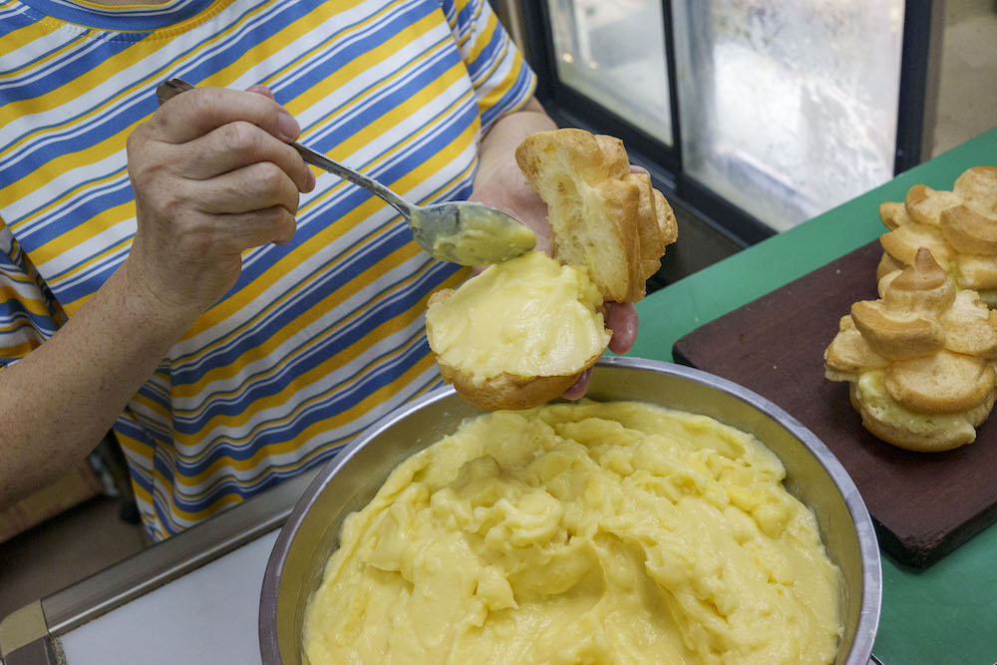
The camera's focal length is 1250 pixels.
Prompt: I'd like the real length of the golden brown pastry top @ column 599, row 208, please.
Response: 0.08 metres

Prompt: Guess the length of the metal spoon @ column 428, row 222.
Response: 0.19 metres

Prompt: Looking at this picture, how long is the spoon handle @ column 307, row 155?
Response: 0.12 metres

